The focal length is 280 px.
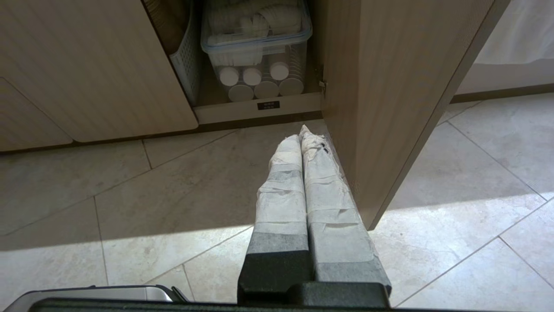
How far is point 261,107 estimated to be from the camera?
899 millimetres

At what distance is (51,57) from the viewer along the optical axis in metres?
0.664

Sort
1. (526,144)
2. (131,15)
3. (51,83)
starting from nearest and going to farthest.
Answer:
(131,15), (51,83), (526,144)

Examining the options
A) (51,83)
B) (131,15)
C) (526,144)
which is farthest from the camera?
(526,144)

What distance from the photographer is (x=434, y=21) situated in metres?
0.298

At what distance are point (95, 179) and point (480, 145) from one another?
1.240 m

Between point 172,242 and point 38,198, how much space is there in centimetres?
50.1

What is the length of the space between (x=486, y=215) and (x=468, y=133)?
285 mm

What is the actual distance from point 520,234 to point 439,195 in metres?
0.204

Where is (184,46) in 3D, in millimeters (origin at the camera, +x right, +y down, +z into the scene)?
(-273, -326, 813)

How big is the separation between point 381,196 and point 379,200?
0.71 inches

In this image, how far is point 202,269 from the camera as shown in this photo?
717mm

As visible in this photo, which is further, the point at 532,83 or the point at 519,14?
the point at 532,83

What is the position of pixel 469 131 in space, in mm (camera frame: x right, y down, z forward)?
(624, -86, 895)

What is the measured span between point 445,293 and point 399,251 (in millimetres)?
129

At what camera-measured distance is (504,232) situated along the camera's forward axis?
706 mm

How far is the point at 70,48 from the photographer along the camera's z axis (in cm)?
65.0

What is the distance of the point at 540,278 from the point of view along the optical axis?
0.640 m

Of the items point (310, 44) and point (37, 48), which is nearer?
point (37, 48)

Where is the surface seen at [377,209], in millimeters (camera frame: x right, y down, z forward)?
(210, 109, 585)

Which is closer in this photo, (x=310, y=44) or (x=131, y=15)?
(x=131, y=15)

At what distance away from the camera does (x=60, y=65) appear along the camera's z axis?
684 mm

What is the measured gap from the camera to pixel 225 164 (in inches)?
35.51
